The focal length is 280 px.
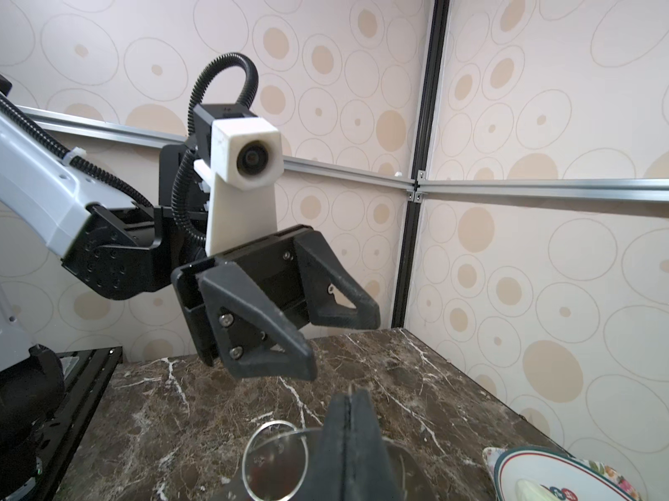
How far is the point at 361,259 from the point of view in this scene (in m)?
0.843

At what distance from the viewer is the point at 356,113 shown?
0.757 metres

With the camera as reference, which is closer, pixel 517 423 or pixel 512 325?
pixel 517 423

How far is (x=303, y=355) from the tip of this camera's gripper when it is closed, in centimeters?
4.0

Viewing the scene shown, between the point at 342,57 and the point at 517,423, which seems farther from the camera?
the point at 342,57

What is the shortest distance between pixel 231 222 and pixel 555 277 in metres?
0.598

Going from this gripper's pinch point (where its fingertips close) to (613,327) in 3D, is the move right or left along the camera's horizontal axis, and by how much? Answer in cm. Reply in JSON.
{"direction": "right", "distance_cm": 45.6}

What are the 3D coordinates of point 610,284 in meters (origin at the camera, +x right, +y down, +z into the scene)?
(0.460, 0.053, 0.440)

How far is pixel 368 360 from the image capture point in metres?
0.674

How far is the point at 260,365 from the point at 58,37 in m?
0.696

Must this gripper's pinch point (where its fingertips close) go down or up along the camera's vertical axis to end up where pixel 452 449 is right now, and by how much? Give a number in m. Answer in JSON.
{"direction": "down", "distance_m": 0.253}

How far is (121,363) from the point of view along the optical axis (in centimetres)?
58.3

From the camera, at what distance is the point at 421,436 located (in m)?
0.469

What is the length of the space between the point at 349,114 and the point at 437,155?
278 mm

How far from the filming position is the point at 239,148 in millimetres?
151

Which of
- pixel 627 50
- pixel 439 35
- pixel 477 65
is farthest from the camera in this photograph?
pixel 439 35

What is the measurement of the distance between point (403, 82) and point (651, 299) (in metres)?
0.717

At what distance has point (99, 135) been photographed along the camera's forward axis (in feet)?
1.763

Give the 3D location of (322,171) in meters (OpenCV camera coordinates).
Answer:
(-0.029, -0.190, 0.719)

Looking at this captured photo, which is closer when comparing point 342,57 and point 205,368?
point 205,368

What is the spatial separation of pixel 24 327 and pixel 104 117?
40.5 cm

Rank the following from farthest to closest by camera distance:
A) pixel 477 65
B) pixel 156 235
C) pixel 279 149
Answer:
pixel 477 65
pixel 156 235
pixel 279 149

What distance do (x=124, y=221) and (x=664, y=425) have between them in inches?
28.88

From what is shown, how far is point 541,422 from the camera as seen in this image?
1.733ft

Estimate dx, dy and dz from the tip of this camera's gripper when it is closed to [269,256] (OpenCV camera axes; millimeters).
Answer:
(-48, -46, 99)

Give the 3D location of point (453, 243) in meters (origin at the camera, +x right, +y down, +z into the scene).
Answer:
(0.325, -0.019, 0.743)

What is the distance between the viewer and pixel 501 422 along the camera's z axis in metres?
0.512
